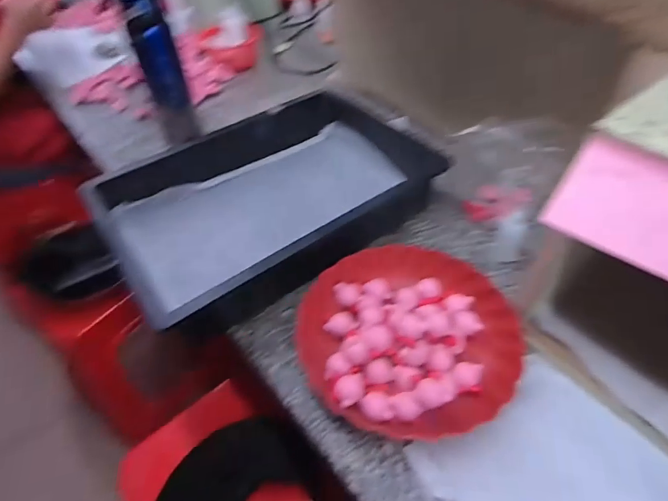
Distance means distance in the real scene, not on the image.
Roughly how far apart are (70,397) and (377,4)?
125.8cm

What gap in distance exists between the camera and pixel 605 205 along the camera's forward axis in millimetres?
314

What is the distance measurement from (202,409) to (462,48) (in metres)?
0.93

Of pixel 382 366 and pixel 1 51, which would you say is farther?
pixel 1 51

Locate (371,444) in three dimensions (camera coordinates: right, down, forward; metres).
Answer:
(0.039, 0.202, 0.435)

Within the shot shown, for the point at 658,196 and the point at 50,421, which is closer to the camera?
the point at 658,196

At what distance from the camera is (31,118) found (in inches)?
47.70

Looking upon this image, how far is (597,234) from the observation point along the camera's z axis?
318 millimetres

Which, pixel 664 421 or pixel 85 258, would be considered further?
pixel 85 258

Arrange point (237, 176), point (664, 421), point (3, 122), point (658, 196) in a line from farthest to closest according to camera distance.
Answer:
point (3, 122) → point (237, 176) → point (664, 421) → point (658, 196)

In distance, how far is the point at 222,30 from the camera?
3.533 feet

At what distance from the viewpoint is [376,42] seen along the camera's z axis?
100.1 centimetres

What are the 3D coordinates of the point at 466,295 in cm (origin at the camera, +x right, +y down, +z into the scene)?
(16.5, 5.7, 52.4)

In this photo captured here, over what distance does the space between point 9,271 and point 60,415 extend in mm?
401

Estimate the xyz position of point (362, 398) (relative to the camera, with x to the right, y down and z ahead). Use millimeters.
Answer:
(30, 156, 444)

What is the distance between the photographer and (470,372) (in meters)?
0.46

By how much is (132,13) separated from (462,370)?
70.7 centimetres

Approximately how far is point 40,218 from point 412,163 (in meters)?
1.19

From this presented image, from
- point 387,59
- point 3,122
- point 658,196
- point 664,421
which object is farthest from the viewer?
point 3,122

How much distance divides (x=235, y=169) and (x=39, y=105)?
88.6 cm

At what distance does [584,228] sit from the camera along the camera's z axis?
1.055 ft

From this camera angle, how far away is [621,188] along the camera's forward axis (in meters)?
0.31

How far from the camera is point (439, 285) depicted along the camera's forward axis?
0.54 metres
